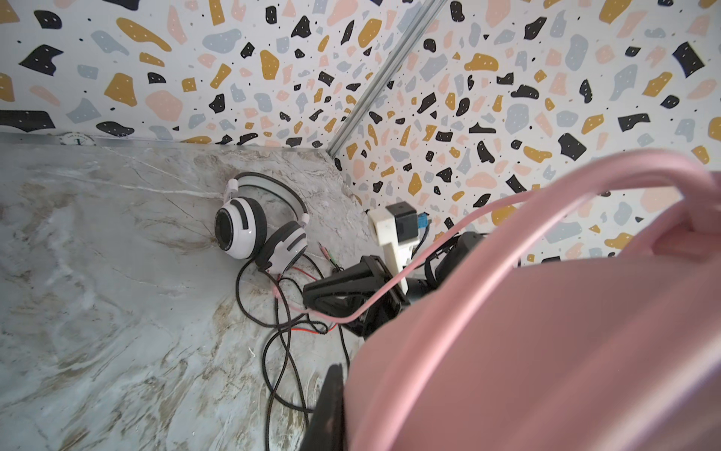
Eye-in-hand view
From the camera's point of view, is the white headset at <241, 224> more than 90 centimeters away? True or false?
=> False.
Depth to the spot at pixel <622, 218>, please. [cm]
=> The depth is 54 centimeters.
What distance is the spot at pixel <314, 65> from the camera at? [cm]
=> 58 centimeters, roughly.
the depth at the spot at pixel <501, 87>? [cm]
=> Approximately 60 centimeters.
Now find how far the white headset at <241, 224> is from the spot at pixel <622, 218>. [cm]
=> Approximately 76 centimeters.
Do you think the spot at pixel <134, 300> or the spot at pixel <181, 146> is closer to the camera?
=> The spot at pixel <134, 300> is closest.
